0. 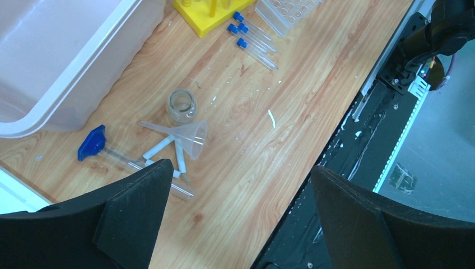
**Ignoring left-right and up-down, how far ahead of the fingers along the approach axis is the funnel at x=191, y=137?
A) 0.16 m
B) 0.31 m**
A)

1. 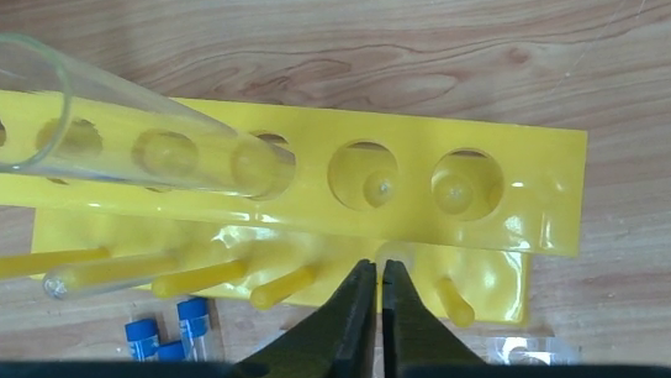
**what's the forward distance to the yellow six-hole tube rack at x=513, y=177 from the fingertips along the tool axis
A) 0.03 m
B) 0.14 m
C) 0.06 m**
A)

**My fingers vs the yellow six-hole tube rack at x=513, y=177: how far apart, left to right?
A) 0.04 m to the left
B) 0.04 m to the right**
B)

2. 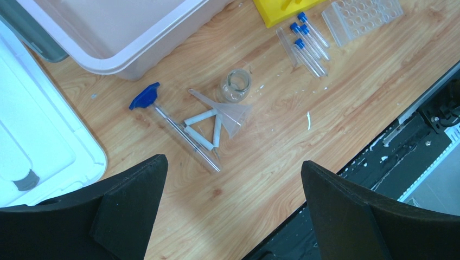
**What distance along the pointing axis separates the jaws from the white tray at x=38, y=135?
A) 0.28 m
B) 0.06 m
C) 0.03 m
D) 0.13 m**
D)

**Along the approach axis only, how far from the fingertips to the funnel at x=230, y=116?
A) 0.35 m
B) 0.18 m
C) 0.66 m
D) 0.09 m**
B)

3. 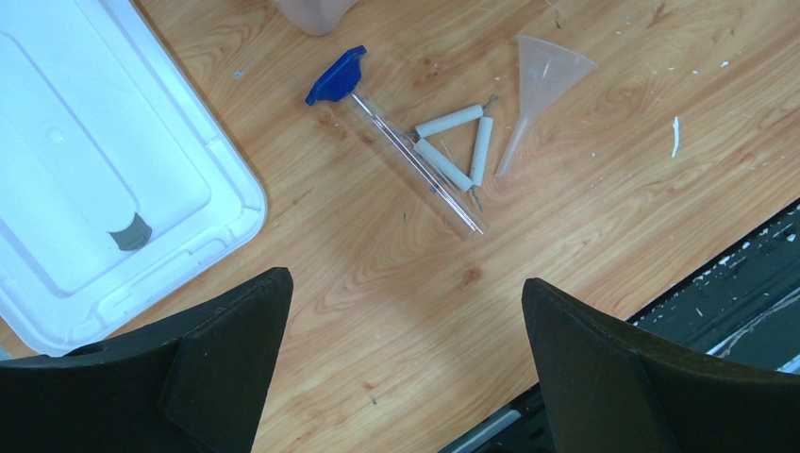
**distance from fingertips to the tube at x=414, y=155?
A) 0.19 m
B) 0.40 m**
A)

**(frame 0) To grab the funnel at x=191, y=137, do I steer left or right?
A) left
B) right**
A)

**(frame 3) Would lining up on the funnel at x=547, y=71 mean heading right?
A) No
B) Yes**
B)

